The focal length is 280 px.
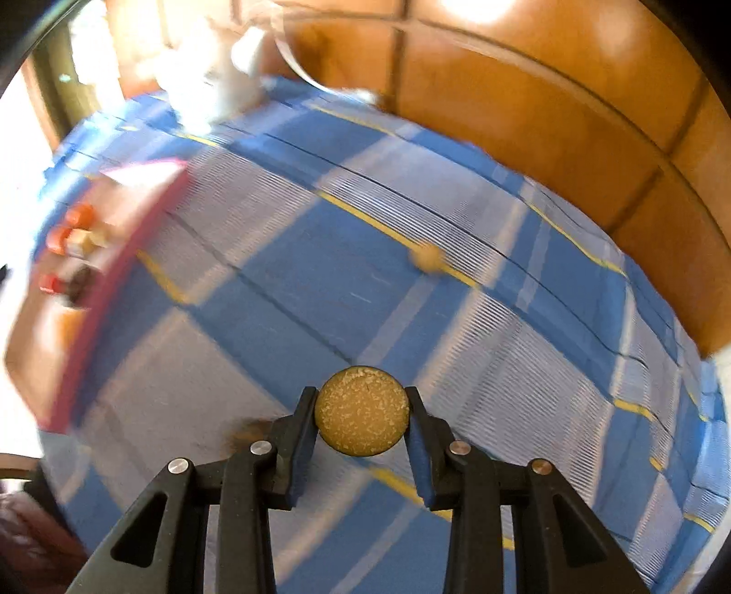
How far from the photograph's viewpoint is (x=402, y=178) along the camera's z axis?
0.266 meters

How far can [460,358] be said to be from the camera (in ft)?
0.621

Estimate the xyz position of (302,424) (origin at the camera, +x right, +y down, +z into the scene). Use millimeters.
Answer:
(-19, 36, 90)

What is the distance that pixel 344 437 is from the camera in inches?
3.74

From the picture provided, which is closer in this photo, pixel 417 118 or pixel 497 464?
pixel 497 464

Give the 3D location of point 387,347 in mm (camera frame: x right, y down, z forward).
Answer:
(19, 19, 191)

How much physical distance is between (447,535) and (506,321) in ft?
0.542

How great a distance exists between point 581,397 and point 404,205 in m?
0.239

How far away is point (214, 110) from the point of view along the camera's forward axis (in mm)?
286

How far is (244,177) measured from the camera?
255mm

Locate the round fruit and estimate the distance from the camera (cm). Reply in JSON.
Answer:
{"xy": [361, 411], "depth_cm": 9.8}

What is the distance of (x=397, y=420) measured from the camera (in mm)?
97

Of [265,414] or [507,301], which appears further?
[507,301]

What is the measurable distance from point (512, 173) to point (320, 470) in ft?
1.256

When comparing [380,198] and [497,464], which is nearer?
[497,464]

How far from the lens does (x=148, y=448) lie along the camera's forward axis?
0.140 m

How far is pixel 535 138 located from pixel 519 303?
0.826 feet

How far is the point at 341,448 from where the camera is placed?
9.4cm
